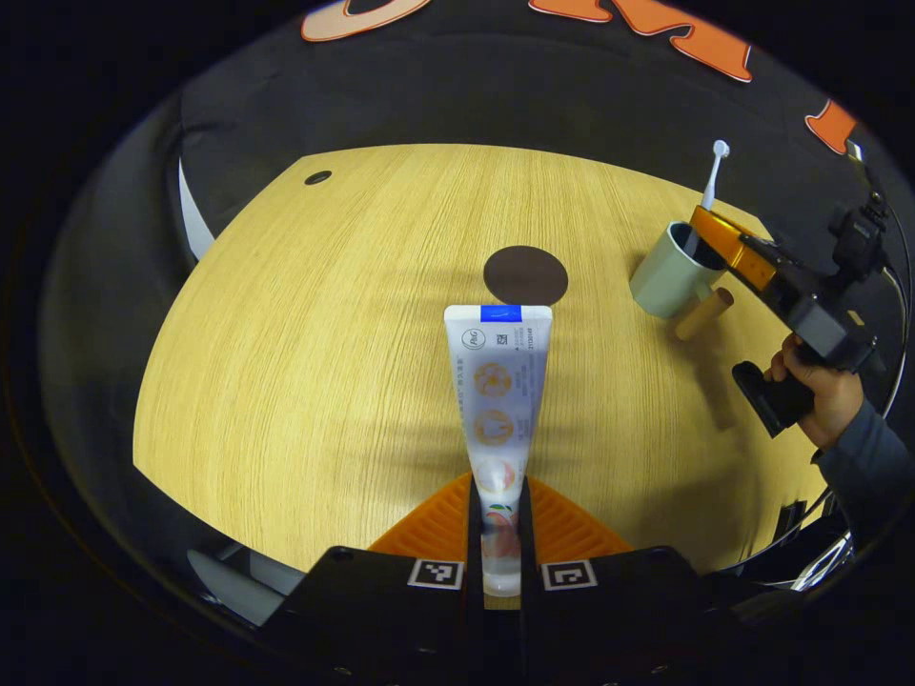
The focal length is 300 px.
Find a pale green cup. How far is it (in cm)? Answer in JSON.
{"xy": [672, 273], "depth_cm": 25.9}
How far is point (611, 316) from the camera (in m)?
0.310
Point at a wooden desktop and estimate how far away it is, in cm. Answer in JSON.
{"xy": [317, 362], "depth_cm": 26.5}
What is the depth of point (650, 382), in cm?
27.7
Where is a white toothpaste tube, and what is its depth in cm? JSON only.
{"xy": [498, 381], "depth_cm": 10.3}
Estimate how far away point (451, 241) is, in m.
0.351
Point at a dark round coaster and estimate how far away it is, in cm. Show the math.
Position in the image: (525, 274)
Endpoints: (483, 275), (567, 275)
Size in the image = 567 - 483 = 84 px
Actual size ≈ 9.5 cm
Depth = focal length × actual size / size in the image = 300 × 9.5 / 84 = 33.9 cm
